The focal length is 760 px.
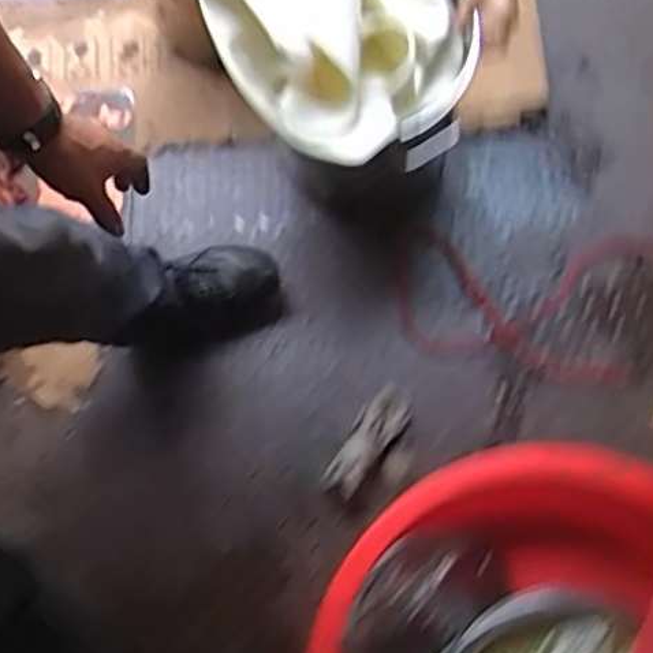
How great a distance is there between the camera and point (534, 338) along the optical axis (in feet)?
3.950

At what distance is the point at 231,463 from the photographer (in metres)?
1.202

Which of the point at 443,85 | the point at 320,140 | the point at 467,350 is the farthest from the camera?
the point at 467,350

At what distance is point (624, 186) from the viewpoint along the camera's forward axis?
1320mm

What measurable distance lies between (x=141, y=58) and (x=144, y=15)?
77 mm

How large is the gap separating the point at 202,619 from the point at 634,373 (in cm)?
74.4

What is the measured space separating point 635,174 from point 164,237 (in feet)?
2.645

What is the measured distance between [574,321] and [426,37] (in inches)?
18.99

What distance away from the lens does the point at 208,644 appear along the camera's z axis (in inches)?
43.69

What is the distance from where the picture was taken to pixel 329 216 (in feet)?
4.152

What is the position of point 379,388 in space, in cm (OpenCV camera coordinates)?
(8.2, 9.7, 118.9)

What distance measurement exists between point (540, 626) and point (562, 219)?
0.631 metres

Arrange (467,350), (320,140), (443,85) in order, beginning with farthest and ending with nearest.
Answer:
(467,350) > (443,85) > (320,140)

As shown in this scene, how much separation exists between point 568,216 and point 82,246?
0.821 m

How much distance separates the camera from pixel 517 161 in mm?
1303

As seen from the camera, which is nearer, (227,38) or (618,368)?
(227,38)

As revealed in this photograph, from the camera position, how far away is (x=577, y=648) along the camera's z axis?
92.8cm

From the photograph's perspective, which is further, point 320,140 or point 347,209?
point 347,209

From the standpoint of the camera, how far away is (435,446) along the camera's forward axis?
1162 mm

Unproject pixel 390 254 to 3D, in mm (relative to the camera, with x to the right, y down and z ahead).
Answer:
(103, -116, 1238)

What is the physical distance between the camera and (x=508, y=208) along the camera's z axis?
1269 mm

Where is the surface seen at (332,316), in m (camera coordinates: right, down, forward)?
(0.010, -0.016, 1.228)

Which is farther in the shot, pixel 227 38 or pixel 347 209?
pixel 347 209
